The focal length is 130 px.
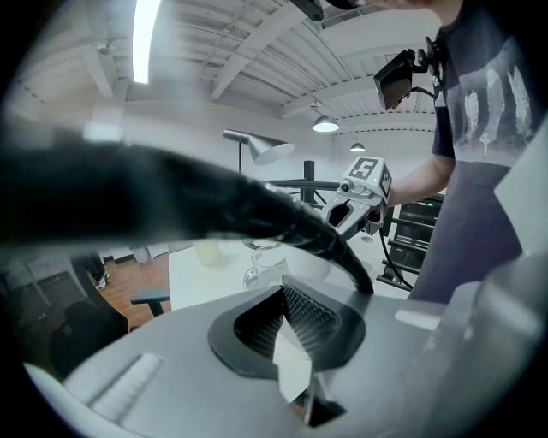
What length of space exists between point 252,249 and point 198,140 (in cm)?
257.4

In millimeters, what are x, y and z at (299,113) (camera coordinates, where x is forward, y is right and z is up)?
(3011, 630, 2913)

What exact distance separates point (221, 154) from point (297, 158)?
2154 mm

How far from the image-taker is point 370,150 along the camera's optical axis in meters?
3.820

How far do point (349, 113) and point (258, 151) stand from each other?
4.192 m

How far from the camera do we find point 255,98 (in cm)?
236.6

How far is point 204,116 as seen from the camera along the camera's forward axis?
1.918 m

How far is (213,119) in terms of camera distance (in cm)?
203.6

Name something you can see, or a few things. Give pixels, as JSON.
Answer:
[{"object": "black cable", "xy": [257, 210]}]

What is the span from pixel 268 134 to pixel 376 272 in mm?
3359

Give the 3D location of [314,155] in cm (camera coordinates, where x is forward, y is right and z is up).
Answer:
(398.2, 126.8, 207.7)

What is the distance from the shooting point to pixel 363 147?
333.2 cm

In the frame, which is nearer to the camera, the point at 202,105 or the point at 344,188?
the point at 344,188

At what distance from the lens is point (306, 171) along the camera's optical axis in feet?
7.504

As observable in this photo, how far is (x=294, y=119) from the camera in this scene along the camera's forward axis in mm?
3145

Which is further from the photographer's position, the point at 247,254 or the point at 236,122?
the point at 236,122

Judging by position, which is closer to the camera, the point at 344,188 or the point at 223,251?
the point at 344,188

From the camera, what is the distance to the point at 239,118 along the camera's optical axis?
7.603ft
